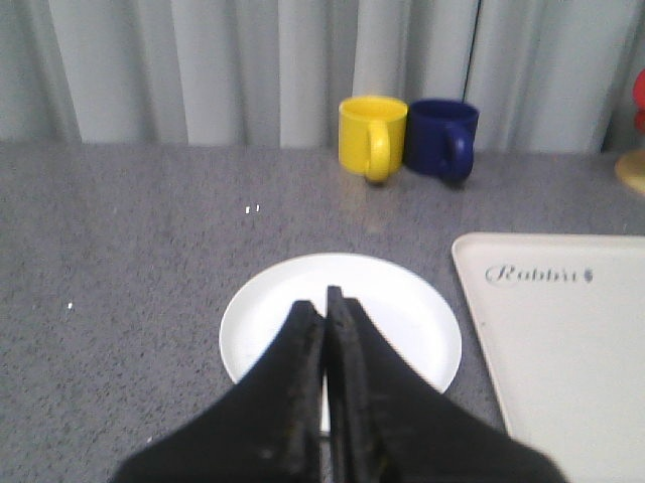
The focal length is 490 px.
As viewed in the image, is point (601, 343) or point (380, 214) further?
point (380, 214)

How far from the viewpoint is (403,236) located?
53.0 centimetres

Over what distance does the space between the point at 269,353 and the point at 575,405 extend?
1.103 feet

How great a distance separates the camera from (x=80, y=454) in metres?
0.32

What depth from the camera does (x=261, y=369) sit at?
0.280 ft

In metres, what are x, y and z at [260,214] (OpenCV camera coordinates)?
(-0.072, -0.005, 0.566)

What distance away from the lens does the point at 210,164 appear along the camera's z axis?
67.7 centimetres

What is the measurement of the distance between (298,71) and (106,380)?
461 mm

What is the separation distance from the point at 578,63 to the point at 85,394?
668mm

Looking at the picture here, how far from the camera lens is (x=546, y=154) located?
2.331 feet

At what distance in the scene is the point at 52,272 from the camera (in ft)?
1.57

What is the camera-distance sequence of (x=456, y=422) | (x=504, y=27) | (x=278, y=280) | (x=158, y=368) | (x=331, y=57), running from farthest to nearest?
(x=331, y=57)
(x=504, y=27)
(x=278, y=280)
(x=158, y=368)
(x=456, y=422)

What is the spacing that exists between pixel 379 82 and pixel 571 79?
25.4 centimetres

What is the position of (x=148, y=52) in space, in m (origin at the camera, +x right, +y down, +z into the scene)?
(-0.249, -0.237, 0.709)

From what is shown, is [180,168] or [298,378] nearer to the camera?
[298,378]

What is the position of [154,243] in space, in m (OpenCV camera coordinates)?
(-0.177, 0.025, 0.520)

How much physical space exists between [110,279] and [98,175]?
23.1 centimetres

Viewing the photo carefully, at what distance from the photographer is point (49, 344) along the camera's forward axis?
1.312ft

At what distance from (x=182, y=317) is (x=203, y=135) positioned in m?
0.37

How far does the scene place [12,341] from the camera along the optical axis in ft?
1.32

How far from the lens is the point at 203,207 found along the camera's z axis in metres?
0.58

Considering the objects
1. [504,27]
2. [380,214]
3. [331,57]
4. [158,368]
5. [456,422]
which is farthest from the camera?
[331,57]

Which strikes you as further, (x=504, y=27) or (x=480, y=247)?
(x=504, y=27)
